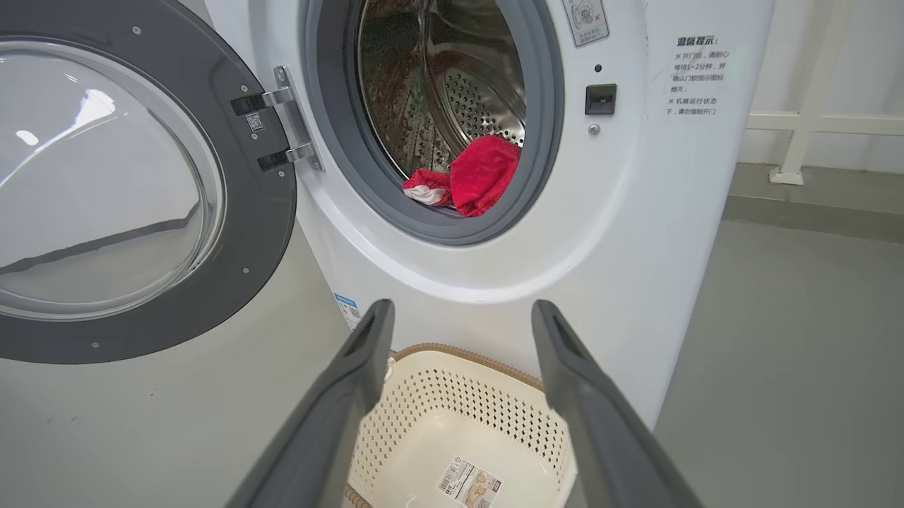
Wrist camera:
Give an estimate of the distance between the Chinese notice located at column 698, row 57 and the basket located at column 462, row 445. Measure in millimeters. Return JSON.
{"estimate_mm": 554}
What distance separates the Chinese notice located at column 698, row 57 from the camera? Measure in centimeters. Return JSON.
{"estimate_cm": 20.9}
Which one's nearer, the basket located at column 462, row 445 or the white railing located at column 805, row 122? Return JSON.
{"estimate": "basket"}
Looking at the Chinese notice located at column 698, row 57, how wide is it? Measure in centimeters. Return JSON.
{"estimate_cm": 3.2}
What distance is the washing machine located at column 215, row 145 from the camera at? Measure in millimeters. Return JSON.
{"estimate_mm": 426}
